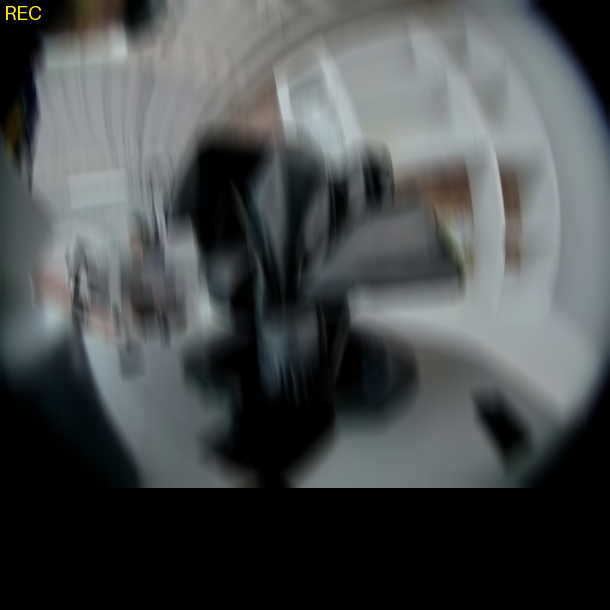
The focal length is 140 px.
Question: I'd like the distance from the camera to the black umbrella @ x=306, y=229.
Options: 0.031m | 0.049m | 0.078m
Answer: 0.078m

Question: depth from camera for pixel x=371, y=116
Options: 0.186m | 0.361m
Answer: 0.361m

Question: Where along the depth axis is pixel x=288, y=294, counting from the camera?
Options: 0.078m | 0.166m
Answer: 0.078m

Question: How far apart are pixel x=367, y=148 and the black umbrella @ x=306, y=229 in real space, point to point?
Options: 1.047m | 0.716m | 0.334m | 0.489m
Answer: 0.489m

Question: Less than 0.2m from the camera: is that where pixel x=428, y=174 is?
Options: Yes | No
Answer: No

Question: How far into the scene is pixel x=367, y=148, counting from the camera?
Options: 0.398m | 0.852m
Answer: 0.398m

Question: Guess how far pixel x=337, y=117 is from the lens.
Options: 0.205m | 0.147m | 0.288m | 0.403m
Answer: 0.403m

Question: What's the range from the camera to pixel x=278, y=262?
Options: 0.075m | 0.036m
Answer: 0.075m

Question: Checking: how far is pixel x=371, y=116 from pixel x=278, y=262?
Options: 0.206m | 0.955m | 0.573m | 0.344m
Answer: 0.573m

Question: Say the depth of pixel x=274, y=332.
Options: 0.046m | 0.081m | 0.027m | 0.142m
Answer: 0.081m

